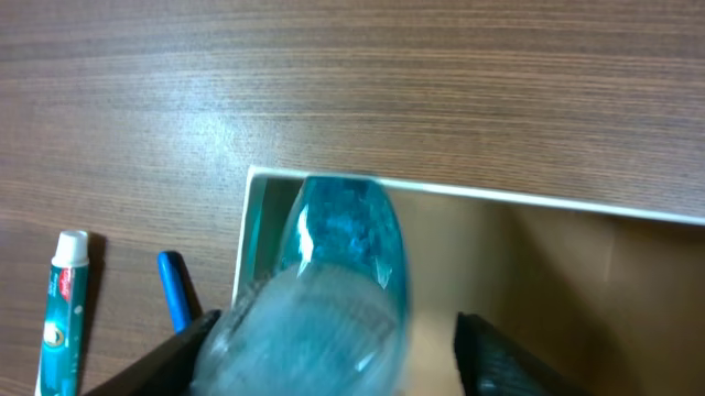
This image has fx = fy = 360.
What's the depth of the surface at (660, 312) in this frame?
Approximately 20.6 cm.
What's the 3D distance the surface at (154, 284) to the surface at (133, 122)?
Approximately 12.0 cm.
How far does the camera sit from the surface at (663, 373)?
Approximately 20.6 cm.
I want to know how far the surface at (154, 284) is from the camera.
Approximately 25.9 cm.
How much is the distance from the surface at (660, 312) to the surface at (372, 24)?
Approximately 24.6 cm.
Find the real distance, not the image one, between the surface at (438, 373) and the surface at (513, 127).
Approximately 16.2 cm.
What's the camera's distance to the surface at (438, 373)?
Approximately 22.7 cm.
